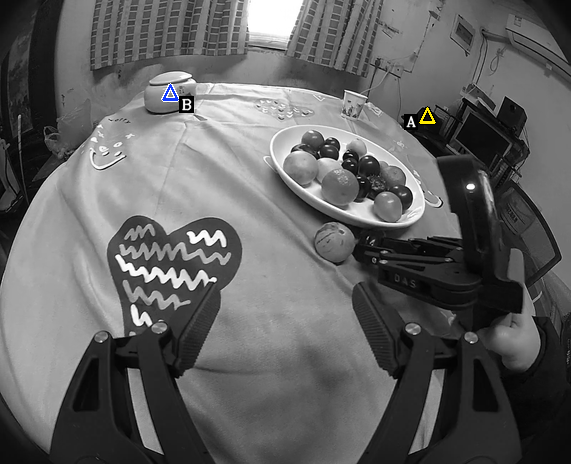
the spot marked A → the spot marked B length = 140.1 cm
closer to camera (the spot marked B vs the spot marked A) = the spot marked B
